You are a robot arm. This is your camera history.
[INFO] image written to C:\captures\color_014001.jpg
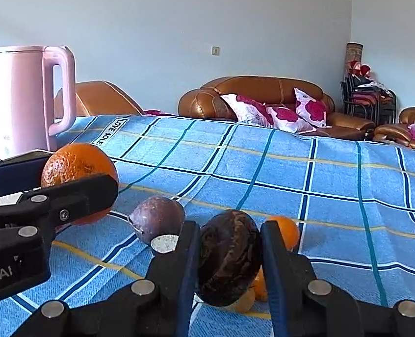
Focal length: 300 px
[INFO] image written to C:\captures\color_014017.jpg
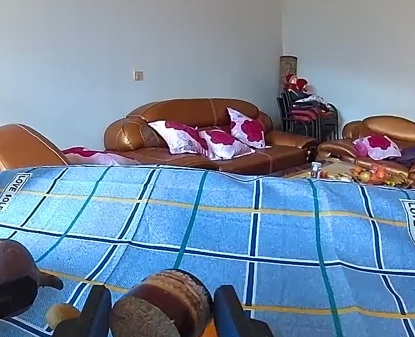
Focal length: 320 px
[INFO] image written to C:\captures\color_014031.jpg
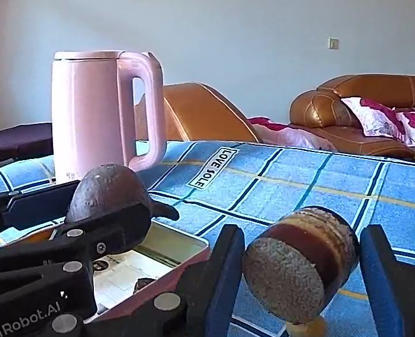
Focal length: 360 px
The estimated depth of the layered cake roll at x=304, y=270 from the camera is ten centimetres.
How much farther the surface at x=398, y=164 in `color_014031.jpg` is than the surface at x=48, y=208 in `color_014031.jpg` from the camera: twenty-three centimetres.
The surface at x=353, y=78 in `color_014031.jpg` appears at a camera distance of two hundred fifty-eight centimetres.
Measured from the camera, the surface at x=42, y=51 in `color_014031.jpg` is two hundred ten centimetres away.
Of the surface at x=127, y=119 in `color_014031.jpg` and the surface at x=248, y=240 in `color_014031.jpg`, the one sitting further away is the surface at x=127, y=119 in `color_014031.jpg`.
